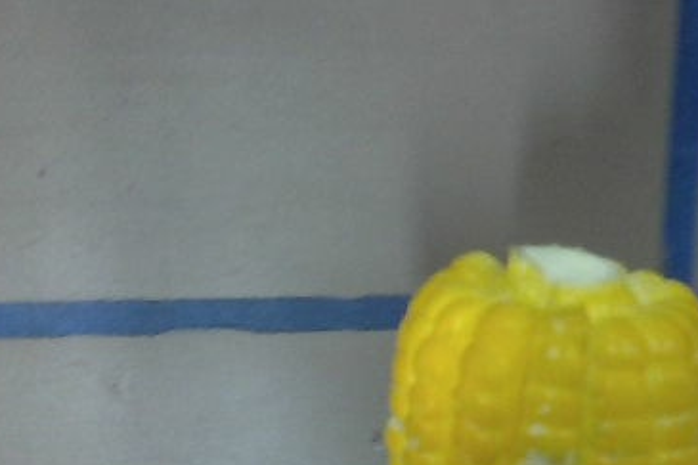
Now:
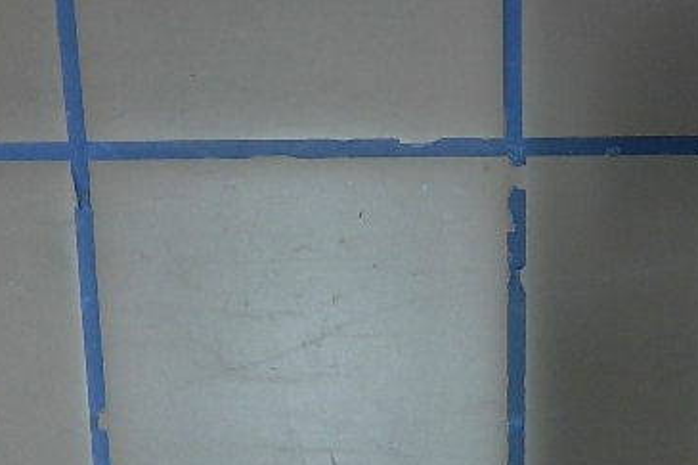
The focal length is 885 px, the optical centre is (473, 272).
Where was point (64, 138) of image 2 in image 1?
out of view
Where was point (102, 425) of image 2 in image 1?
out of view
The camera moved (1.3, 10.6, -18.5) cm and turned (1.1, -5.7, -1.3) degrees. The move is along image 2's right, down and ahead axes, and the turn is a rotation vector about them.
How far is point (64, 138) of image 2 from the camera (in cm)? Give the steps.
Same point in image 1: out of view, so can't triangulate
Depth: about 48.4 cm
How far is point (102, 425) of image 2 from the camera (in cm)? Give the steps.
Same point in image 1: out of view, so can't triangulate
Depth: about 51.1 cm
